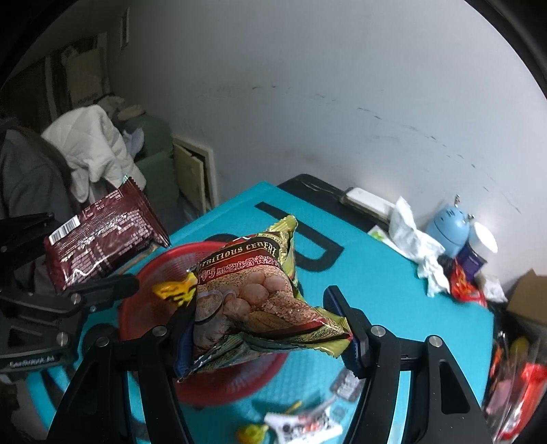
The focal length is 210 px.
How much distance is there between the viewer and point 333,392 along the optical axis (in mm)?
174

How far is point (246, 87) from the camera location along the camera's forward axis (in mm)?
498

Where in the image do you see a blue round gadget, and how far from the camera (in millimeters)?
[448,232], 266 millimeters

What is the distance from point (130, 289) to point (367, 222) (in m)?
0.394

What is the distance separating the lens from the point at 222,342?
0.248 ft

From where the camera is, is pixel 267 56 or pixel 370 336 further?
pixel 267 56

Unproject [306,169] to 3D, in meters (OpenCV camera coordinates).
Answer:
(0.095, -0.164, 0.518)

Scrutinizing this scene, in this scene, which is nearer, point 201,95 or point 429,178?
point 429,178

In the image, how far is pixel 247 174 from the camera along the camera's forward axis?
70.2 centimetres

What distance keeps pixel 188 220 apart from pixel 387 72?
4.502 feet

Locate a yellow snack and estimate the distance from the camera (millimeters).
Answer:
[174,290], 209 millimeters

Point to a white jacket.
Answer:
(89, 150)

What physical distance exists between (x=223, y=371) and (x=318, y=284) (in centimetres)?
17.2

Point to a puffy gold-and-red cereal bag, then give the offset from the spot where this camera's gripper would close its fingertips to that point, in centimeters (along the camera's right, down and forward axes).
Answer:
(253, 301), offset (-0.7, -1.0, -5.1)

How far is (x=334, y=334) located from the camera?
0.070m

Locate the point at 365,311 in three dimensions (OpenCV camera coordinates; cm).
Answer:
(12.8, 10.5, 24.7)

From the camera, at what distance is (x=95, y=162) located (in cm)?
39.5

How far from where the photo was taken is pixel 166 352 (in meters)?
0.065

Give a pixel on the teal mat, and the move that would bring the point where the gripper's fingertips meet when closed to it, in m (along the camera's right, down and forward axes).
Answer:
(376, 283), offset (0.157, 0.039, 0.148)

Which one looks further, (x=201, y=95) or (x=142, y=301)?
(x=201, y=95)

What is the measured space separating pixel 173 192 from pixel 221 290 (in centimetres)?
111.6

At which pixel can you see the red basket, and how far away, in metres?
(144,307), 0.195 metres

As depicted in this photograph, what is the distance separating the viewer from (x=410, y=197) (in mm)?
359
